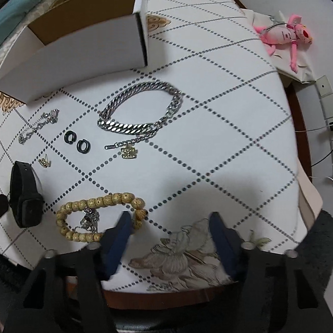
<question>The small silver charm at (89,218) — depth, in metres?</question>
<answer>Roughly 0.134 metres.</answer>
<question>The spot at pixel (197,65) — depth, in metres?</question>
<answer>Roughly 0.143 metres.</answer>
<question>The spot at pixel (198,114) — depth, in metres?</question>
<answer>Roughly 0.139 metres.</answer>
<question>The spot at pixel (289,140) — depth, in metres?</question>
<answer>Roughly 0.135 metres.</answer>
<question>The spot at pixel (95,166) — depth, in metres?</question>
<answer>Roughly 0.137 metres.</answer>
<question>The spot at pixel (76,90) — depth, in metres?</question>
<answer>Roughly 0.143 metres.</answer>
